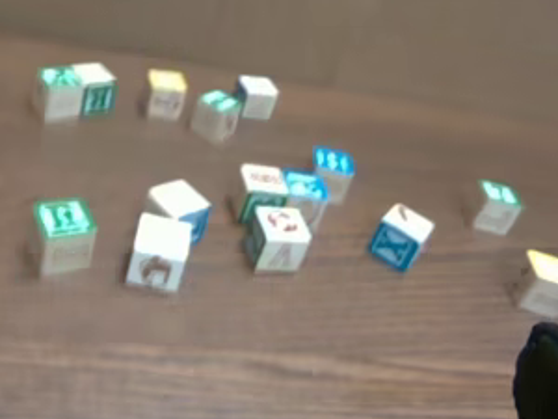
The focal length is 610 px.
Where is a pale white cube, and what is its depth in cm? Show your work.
Location: (159, 254)
Endpoints: (151, 286), (168, 218)
Span in the image = sqrt((168 - 151)^2 + (286 - 218)^2) = 70 px
Physical span ≈ 4.1 cm
Distance from the camera = focal length * physical span / span in the image = 610 * 4.1 / 70 = 35.7 cm
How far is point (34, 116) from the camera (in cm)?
48.2
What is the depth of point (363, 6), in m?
0.64
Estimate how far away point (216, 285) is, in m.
0.37
